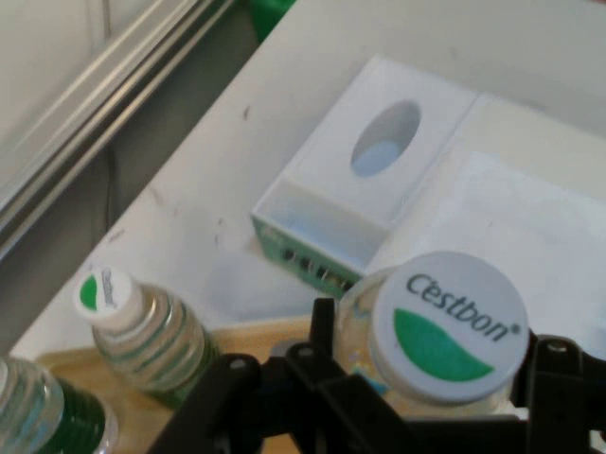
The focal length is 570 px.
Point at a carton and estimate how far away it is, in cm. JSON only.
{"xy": [379, 180], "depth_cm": 45.5}
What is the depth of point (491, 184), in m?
0.53
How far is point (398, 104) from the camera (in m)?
0.50
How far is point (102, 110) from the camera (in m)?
0.68
